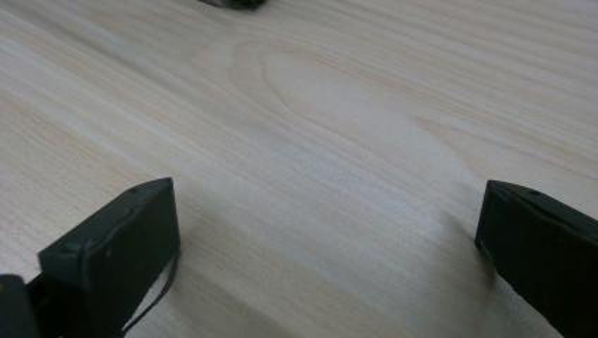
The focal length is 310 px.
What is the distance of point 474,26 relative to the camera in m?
0.15

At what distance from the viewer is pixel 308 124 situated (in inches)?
4.71

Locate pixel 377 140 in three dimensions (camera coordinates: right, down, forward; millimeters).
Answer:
(30, -11, 116)

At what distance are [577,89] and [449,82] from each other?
5.3cm

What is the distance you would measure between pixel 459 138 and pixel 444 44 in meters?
0.05

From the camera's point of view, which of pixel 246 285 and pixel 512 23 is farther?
pixel 512 23

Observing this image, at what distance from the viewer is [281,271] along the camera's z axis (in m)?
0.10

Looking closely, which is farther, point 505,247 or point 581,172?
point 581,172

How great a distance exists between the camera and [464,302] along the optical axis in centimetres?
9.0

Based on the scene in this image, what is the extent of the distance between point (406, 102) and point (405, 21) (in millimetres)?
49

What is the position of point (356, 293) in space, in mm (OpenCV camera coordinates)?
(17, 37, 92)

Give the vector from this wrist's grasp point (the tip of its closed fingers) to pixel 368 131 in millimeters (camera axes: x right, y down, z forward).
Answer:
(18, -21, 6)

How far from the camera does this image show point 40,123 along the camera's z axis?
119mm

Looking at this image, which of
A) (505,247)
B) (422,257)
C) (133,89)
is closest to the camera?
(505,247)

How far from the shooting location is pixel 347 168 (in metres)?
0.11

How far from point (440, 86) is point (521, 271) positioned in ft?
0.27

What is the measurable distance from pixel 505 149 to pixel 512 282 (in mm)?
60

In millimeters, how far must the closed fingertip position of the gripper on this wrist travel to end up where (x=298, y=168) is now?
11

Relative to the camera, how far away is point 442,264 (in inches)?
3.76

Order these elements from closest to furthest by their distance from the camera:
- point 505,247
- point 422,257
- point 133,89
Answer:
point 505,247, point 422,257, point 133,89

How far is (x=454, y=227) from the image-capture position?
0.10 m

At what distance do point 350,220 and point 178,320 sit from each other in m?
0.06

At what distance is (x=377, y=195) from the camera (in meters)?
0.11

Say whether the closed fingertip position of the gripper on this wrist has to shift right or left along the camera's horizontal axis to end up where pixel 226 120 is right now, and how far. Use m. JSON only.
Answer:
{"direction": "left", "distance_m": 0.037}

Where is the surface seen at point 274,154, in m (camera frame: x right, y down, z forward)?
(-0.009, -0.005, 0.113)

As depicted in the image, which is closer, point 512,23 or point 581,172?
point 581,172

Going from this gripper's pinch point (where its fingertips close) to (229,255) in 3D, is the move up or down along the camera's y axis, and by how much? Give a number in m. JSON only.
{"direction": "down", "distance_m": 0.021}
